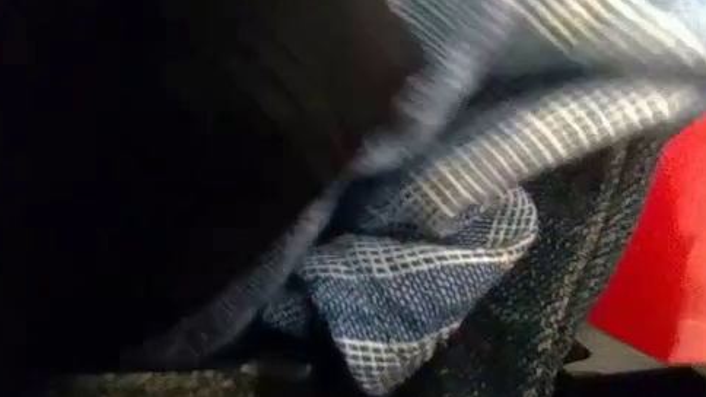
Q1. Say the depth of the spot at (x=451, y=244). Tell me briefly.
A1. About 2.5 inches from the camera.

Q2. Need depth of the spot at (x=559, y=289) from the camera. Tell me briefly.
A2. Approximately 2.6 inches.

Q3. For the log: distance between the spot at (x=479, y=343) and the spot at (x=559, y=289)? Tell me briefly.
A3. Roughly 0.5 inches in a straight line.

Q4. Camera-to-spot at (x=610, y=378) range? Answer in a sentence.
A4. I'd estimate 2.1 inches.

